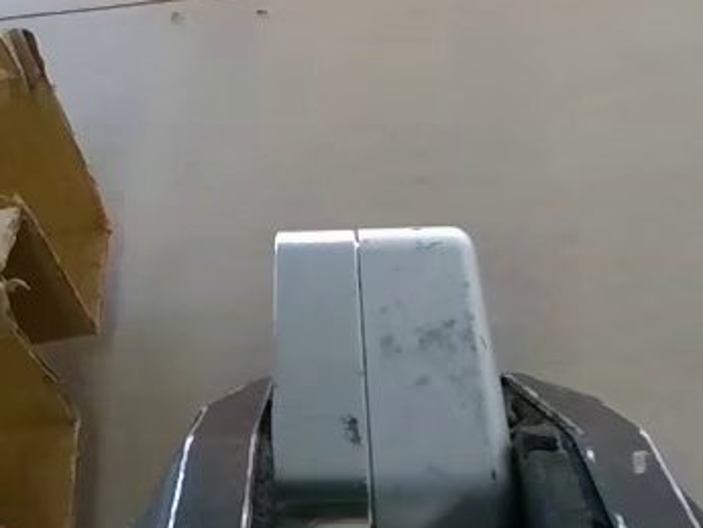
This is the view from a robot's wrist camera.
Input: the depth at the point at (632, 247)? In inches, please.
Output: 5.4 inches
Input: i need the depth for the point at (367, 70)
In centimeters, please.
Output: 18.0 centimeters
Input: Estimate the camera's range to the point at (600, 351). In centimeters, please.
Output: 12.4 centimeters
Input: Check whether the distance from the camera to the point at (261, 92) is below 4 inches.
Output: no
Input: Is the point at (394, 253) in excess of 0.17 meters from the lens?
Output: no
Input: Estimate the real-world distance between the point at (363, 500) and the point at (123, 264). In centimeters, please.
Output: 8.8 centimeters
